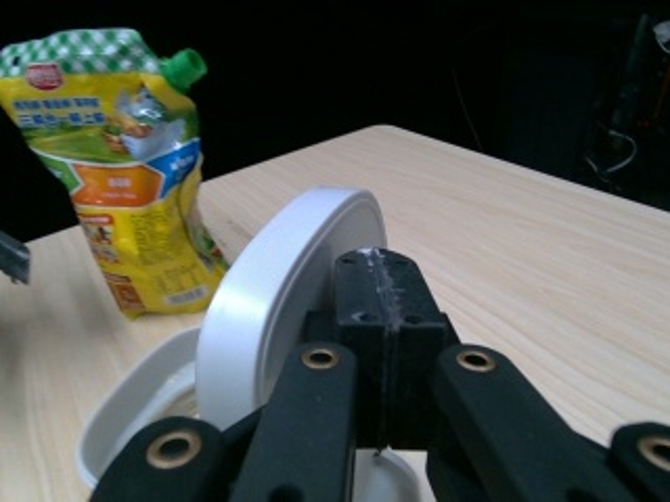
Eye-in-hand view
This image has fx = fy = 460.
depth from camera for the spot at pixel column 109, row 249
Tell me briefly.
Approximately 306 millimeters.

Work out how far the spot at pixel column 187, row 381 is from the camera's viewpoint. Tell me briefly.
293 millimeters, roughly.

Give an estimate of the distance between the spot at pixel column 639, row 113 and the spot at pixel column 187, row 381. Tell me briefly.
About 1530 millimeters apart.

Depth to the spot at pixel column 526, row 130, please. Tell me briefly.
The spot at pixel column 526, row 130 sits about 1338 millimeters away.

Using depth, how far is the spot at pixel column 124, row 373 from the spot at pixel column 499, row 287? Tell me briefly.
Somewhere around 278 millimeters.

